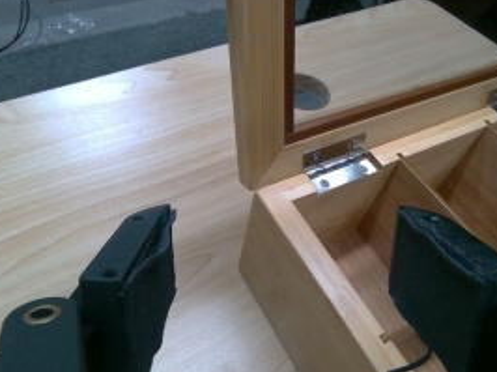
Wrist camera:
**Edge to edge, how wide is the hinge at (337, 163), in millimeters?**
19 millimeters

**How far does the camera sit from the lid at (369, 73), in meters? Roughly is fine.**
0.37 meters

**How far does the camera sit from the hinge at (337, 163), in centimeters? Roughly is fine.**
19 centimeters

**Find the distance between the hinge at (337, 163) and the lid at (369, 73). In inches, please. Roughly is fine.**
9 inches

